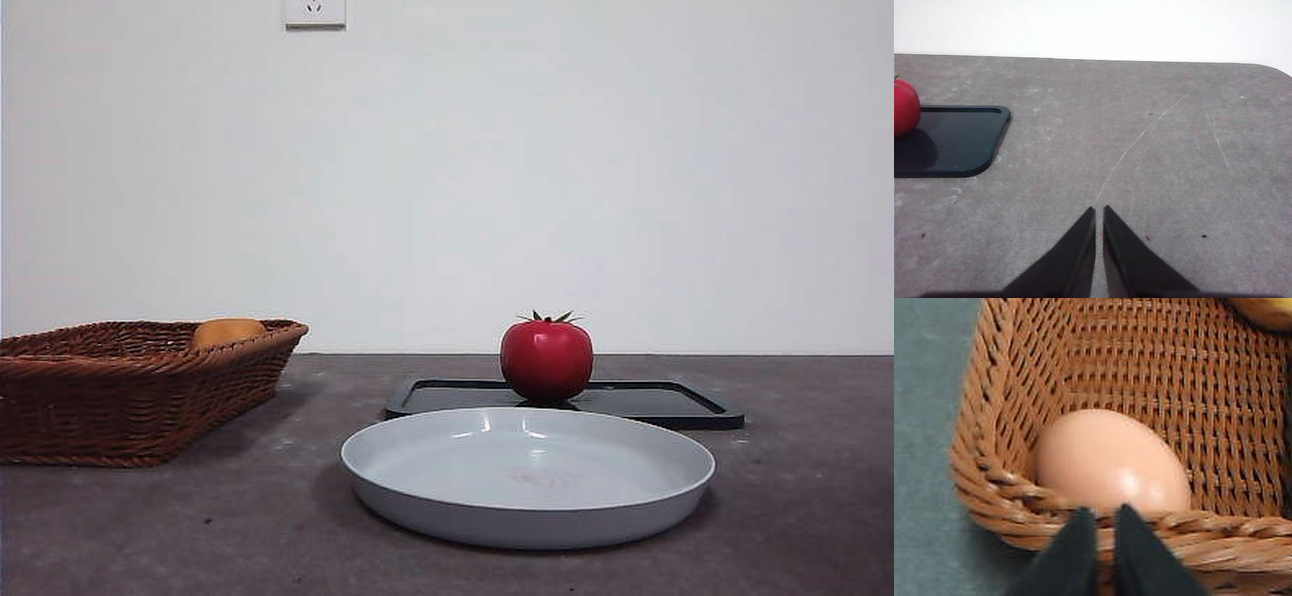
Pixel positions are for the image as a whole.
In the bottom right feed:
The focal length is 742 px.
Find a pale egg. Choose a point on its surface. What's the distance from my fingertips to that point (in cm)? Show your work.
Where the fingertips would meet: at (1111, 528), depth: about 12.3 cm
Pale egg: at (1114, 464), depth: about 23.5 cm
Ahead = object depth - fingertip depth = 23.5 - 12.3 = 11.2 cm
Right of the fingertips: about 0.2 cm
Down from the fingertips: about 0.7 cm
Distance = sqrt(ahead^2 + right^2 + down^2) = sqrt(11.2^2 + 0.2^2 + 0.7^2) = 11.2 cm
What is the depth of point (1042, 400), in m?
0.290
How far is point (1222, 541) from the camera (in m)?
0.199
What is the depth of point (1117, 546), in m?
0.109
